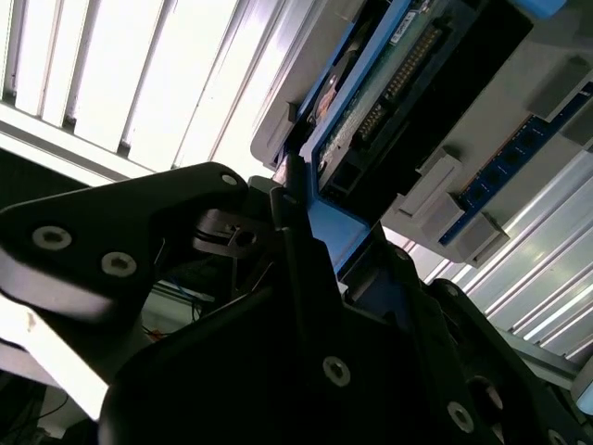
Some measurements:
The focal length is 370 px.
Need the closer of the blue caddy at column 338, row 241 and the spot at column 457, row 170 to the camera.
The blue caddy at column 338, row 241 is closer.
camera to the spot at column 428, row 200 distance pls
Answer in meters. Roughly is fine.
That's 0.27 m.
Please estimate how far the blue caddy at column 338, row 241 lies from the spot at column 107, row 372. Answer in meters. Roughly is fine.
The distance is about 0.08 m.
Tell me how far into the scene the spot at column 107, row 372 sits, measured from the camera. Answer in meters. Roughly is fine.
Maybe 0.06 m.
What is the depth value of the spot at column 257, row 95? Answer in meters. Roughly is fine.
About 0.25 m from the camera.
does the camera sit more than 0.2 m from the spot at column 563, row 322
Yes
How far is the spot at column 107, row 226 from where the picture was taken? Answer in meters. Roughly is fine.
0.07 m from the camera.
